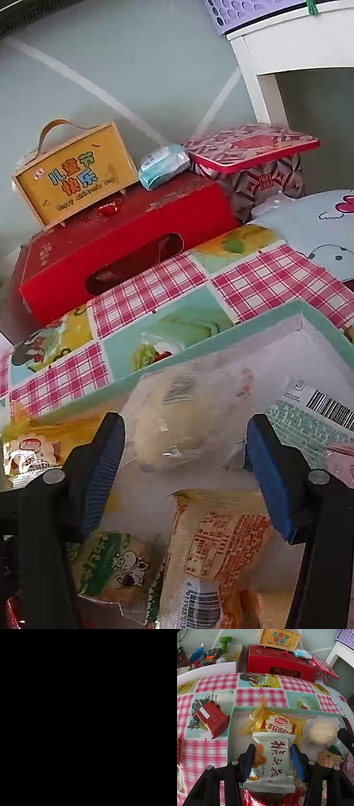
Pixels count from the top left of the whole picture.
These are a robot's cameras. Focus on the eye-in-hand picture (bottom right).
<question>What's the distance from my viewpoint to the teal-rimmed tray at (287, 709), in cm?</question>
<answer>16.9 cm</answer>
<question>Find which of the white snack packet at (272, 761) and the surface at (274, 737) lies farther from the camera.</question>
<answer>The surface at (274, 737)</answer>
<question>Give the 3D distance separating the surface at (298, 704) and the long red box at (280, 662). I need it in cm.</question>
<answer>20.9 cm</answer>
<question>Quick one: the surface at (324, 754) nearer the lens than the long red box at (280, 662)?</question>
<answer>Yes</answer>
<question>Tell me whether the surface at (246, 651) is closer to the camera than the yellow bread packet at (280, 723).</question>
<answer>No</answer>
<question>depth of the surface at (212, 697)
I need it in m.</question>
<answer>0.182 m</answer>
